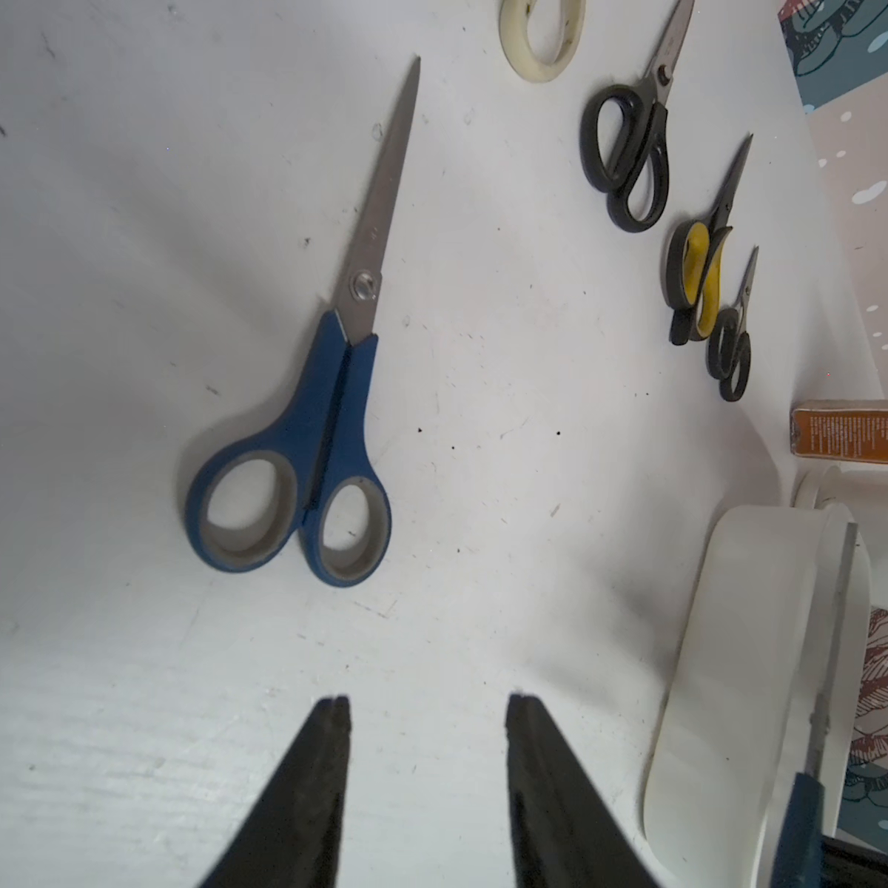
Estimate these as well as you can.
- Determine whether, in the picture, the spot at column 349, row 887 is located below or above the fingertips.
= below
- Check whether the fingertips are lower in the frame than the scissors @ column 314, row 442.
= yes
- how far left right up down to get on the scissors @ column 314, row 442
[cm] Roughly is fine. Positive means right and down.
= (-4, -2)
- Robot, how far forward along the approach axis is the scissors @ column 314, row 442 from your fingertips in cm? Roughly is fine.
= 7
